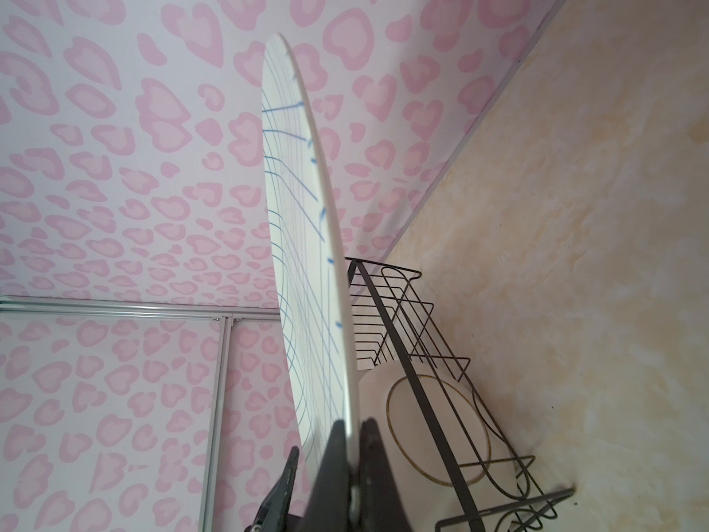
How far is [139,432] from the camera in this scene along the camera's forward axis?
2.461 feet

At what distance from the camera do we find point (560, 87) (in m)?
0.377

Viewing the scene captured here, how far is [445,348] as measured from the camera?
54.1 cm

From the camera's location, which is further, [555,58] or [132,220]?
[132,220]

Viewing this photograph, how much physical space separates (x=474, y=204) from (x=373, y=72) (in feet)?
0.835

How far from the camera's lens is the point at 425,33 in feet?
1.398

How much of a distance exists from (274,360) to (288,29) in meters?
0.825

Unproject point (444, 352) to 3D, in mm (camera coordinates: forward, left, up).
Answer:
(541, -163, -147)

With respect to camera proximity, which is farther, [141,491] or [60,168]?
[141,491]

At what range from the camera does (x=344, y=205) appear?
67.6 cm

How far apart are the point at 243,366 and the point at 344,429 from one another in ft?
3.068

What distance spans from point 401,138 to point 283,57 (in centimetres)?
48.4

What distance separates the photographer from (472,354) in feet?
1.565

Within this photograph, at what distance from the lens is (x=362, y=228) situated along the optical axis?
0.744 meters

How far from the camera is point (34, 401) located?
0.710 m

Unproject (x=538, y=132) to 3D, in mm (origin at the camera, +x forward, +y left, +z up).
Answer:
(400, -245, 165)

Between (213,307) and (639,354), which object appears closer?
(639,354)

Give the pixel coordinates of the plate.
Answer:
(296, 276)
